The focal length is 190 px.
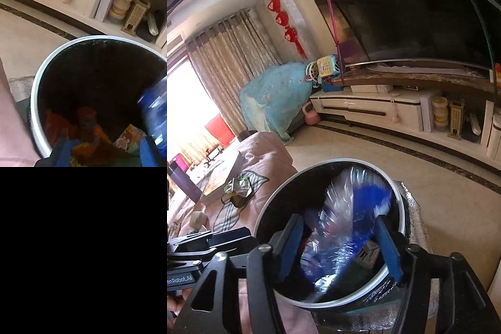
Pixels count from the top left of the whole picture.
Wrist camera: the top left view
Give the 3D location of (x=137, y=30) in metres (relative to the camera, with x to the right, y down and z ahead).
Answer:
(0.263, -0.268, 0.910)

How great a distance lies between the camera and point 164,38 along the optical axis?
88.9cm

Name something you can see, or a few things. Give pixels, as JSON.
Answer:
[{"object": "orange snack bag", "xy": [90, 129]}]

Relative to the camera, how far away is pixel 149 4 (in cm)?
79.2

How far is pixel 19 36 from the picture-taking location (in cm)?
87.0

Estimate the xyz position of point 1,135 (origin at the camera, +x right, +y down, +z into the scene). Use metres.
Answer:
(-0.065, 0.040, 0.140)

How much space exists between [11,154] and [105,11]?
2.611 ft

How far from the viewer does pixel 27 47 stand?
84.2 cm

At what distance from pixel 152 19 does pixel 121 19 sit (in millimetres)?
181

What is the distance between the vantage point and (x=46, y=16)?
3.226ft

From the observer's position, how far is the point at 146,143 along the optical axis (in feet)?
0.322

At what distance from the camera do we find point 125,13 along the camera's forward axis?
0.844 m

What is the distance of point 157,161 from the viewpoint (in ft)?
0.267
